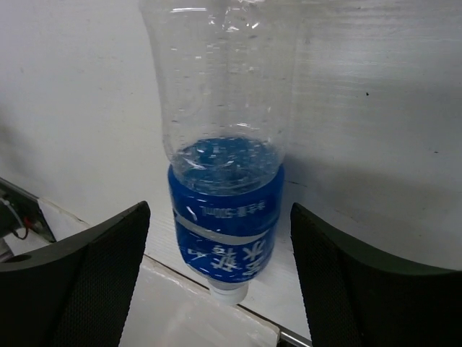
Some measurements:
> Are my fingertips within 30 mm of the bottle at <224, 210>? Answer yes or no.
yes
